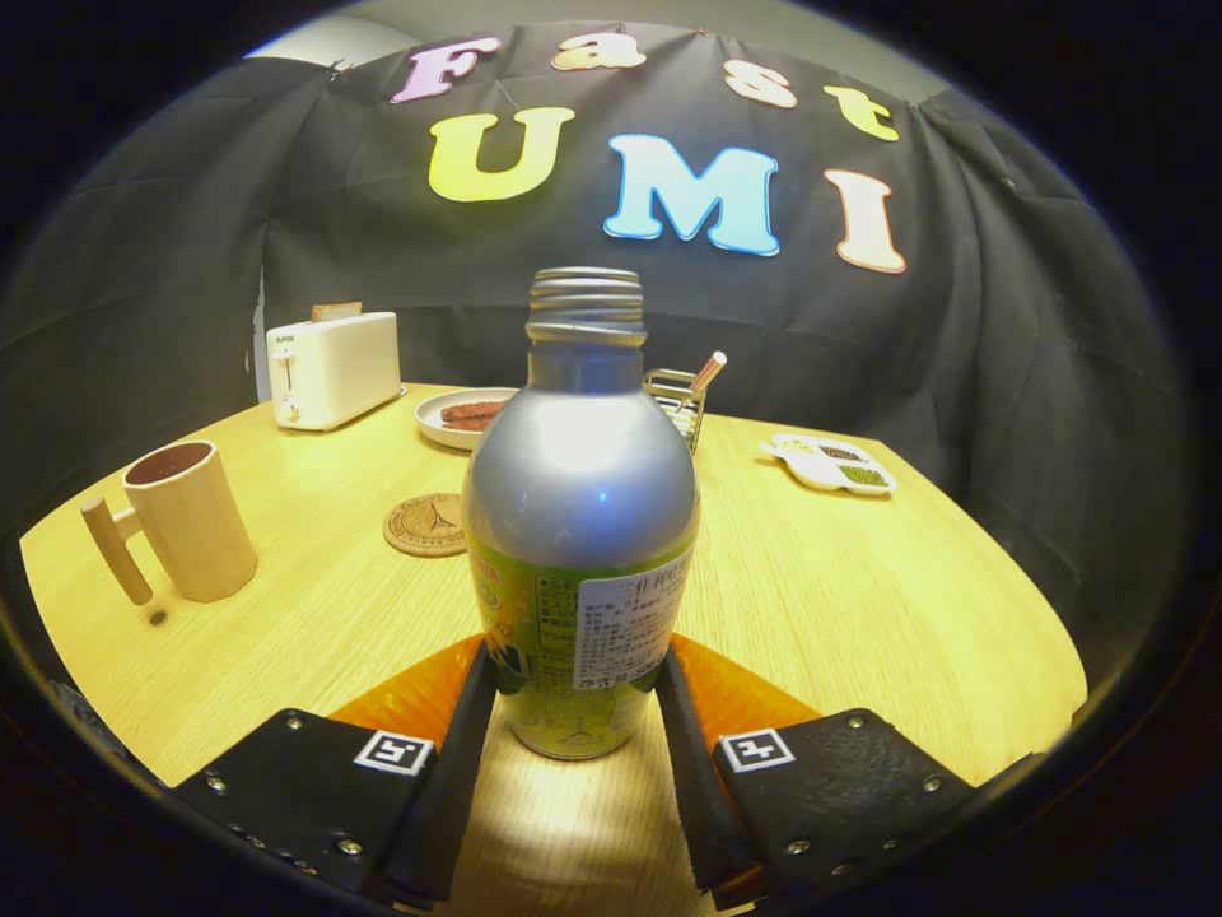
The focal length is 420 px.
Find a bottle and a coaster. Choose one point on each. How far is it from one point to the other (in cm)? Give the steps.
Bottle: pixel (579, 482), depth ~ 8.2 cm
Coaster: pixel (427, 520), depth ~ 31.5 cm
Gap in the image plane ~ 12.6 cm
Depth gap = 31.5 - 8.2 = 23.3 cm
Straight-line distance = sqrt(gap in the image plane**2 + depth gap**2) = sqrt(12.6**2 + 23.3**2) = 26.5 cm
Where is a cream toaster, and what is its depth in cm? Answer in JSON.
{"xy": [330, 358], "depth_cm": 47.5}
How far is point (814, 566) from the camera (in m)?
0.278
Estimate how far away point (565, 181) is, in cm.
59.1
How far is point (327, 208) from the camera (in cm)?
67.5
